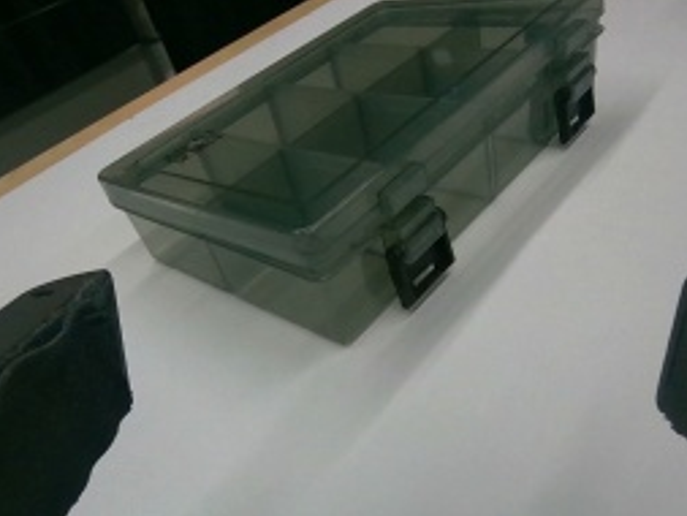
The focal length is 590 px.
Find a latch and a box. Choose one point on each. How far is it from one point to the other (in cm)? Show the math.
Latch: pixel (416, 237), depth ≈ 19.6 cm
Box: pixel (272, 229), depth ≈ 18.0 cm
Offset across the image ≈ 4.6 cm
Depth offset = 19.6 - 18.0 = 1.6 cm
Distance = √(offset across the image² + depth offset²) = √(4.6² + 1.6²) = 4.9 cm
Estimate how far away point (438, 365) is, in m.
0.188
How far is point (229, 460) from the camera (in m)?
0.180
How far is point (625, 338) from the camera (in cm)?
17.8
